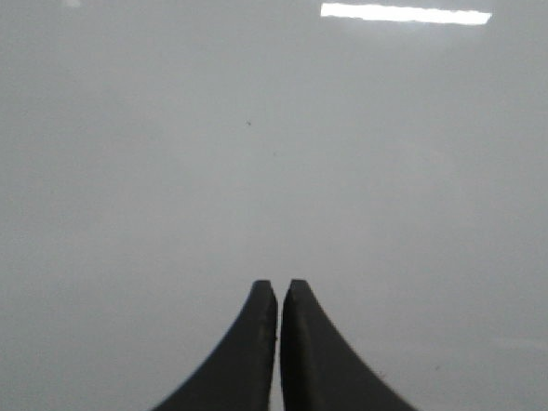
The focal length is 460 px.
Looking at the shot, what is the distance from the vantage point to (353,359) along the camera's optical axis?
0.080 metres

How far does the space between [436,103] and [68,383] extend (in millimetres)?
271

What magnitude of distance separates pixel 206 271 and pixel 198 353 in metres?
0.047

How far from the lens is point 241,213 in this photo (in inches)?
10.79

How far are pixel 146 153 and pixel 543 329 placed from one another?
0.830 feet

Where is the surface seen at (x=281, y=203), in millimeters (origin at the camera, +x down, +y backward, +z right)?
(-1, -274, 4)

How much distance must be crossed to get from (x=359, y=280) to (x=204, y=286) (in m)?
0.091

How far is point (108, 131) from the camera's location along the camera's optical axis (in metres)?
0.279

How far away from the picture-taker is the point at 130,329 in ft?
0.888

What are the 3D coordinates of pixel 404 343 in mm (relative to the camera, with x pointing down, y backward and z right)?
(80, -272, 76)

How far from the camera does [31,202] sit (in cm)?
27.5

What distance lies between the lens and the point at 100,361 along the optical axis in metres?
0.270

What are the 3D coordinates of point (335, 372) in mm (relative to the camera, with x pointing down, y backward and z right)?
(27, -76, 10)

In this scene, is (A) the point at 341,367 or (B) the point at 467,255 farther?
(B) the point at 467,255

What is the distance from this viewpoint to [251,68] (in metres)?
0.282

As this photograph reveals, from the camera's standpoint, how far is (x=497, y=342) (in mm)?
267

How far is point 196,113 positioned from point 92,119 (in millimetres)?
63

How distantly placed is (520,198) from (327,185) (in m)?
0.116

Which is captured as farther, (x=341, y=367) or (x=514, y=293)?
(x=514, y=293)

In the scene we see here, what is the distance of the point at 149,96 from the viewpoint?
11.07 inches

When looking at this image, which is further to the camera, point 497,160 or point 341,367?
point 497,160
